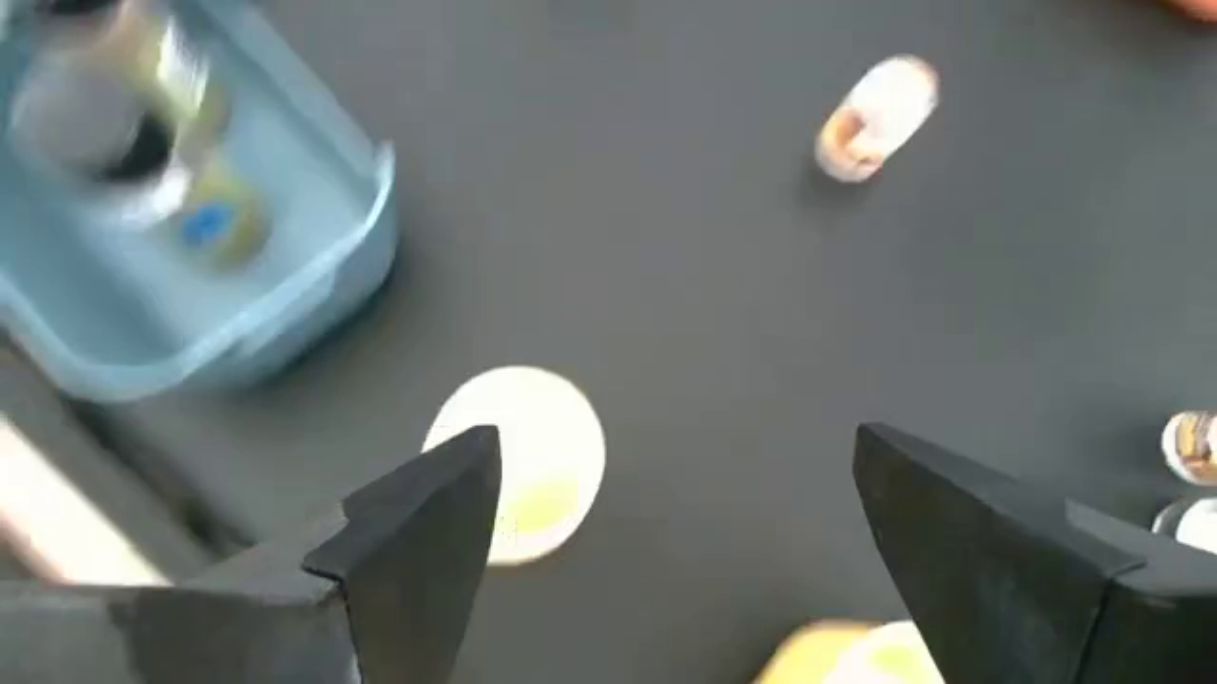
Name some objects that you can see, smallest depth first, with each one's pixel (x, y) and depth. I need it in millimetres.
1. white round lid: [78, 122]; 229 mm
2. blue plastic bin: [109, 316]; 272 mm
3. yellow container: [221, 223]; 286 mm
4. spice jar: [888, 105]; 327 mm
5. white round lid: [896, 97]; 328 mm

